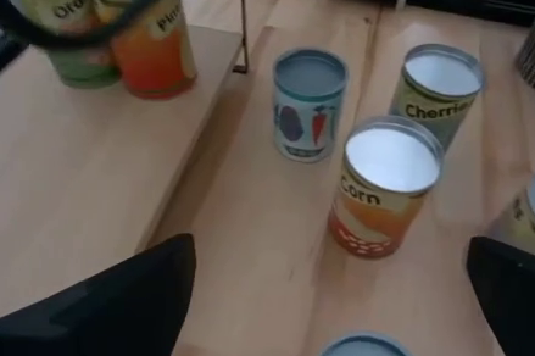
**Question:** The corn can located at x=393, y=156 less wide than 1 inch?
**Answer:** no

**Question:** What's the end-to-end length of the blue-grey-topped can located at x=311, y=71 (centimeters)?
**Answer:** 10

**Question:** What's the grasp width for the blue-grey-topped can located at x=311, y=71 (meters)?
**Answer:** 0.06

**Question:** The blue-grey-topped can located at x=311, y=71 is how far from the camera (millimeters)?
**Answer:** 340

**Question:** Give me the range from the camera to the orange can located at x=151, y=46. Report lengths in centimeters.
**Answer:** 31

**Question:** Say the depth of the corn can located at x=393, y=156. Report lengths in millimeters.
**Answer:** 271

